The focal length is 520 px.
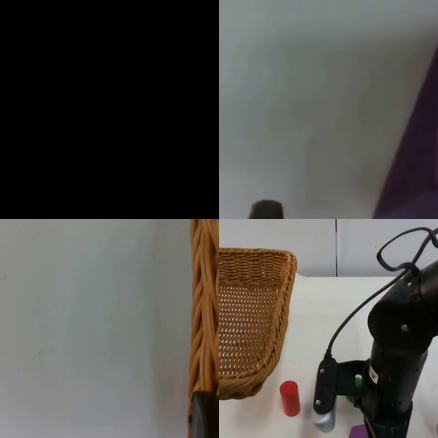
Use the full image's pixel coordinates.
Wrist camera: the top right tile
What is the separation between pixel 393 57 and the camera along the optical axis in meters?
0.140

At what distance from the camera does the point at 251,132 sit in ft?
0.466

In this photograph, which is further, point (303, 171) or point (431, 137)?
point (303, 171)

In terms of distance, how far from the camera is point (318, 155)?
14.7cm

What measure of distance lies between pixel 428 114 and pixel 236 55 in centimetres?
5.1

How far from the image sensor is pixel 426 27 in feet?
0.453

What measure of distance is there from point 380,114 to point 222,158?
4.5 cm

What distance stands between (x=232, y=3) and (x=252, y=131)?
0.035 m

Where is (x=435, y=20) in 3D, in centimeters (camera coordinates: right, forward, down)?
(2.7, 13.8, -2.3)

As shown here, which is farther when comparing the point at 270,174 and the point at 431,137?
the point at 270,174

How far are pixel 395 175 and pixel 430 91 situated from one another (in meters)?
0.026

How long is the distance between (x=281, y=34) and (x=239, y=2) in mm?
13

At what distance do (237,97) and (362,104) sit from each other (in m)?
0.034

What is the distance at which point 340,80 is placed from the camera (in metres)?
0.140

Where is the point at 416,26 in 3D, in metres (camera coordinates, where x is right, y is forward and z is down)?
(0.022, 0.138, -0.022)

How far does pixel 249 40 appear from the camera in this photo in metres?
0.134

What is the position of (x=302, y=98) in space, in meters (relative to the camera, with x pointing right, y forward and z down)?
(-0.007, 0.141, -0.003)

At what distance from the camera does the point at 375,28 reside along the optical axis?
13.7cm

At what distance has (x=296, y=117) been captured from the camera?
0.467 ft

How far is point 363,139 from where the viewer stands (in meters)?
0.147
